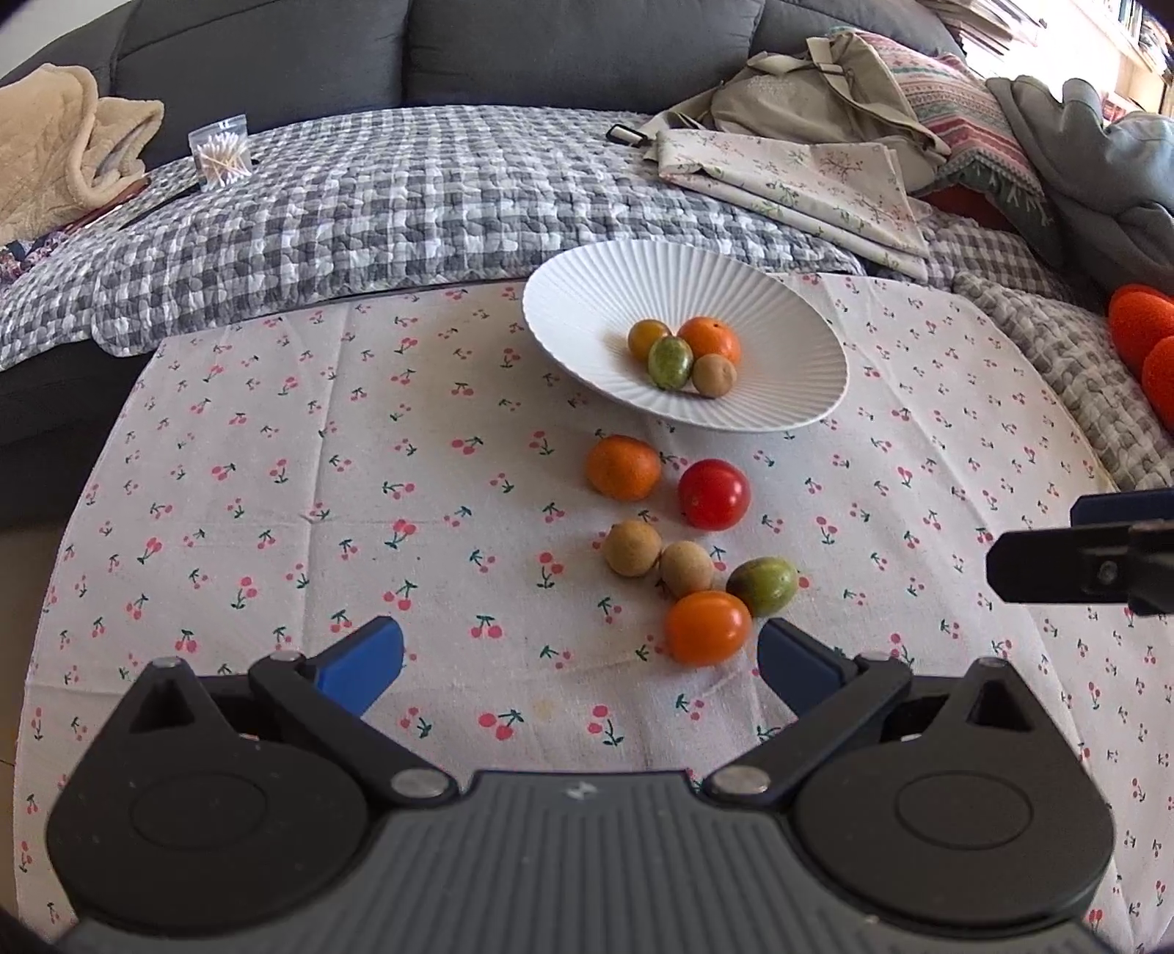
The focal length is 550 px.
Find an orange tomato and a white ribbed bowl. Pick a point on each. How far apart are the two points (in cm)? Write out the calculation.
Orange tomato: pixel (706, 626), depth ≈ 22.1 cm
White ribbed bowl: pixel (588, 323), depth ≈ 35.1 cm
Offset in the image plane ≈ 17.5 cm
Depth offset = 35.1 - 22.1 = 13.0 cm
Distance = √(offset in the image plane² + depth offset²) = √(17.5² + 13.0²) = 21.8 cm
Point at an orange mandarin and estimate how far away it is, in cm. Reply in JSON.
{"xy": [622, 467], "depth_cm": 27.0}
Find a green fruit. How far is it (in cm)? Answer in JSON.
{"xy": [764, 584], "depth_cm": 23.7}
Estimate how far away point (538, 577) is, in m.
0.258
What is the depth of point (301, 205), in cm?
38.5
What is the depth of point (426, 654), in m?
0.228
